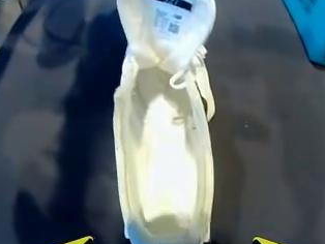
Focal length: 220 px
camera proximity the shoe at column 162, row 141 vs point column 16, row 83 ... shoe at column 162, row 141
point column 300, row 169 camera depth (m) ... 0.234
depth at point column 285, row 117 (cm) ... 26.7
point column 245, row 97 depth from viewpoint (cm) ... 28.2
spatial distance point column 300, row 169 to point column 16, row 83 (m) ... 0.470
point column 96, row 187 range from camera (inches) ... 9.5
